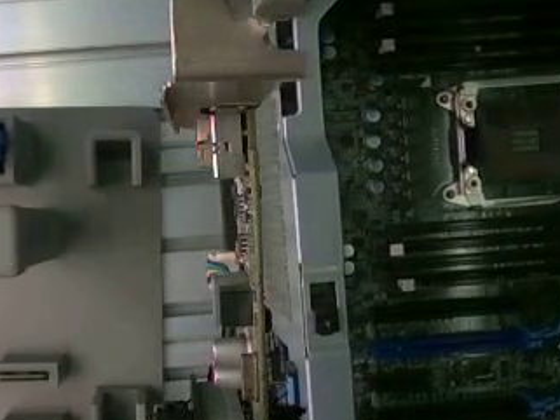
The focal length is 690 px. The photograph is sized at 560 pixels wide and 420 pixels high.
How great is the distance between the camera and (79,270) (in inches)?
15.80

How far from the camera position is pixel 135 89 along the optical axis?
41.2 cm

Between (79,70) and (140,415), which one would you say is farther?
(79,70)

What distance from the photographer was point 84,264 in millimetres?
402

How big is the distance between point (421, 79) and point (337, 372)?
0.715ft

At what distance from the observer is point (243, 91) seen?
0.461 feet

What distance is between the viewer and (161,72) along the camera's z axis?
415mm

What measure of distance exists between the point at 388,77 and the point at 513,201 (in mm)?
104

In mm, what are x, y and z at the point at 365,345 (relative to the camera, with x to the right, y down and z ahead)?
(49, 80, 412)

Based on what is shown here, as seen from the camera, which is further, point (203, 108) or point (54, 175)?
point (54, 175)

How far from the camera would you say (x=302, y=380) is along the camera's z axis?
0.875ft

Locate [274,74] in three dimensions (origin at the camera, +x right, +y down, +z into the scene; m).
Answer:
(-0.001, -0.027, 0.138)

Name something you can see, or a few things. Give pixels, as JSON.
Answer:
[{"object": "gpu", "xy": [236, 255]}]

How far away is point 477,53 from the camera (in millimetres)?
420

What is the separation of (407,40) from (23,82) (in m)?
0.23

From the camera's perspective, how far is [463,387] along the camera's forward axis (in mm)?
421

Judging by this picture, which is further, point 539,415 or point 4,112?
point 539,415

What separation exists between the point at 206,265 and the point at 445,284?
14.1 cm
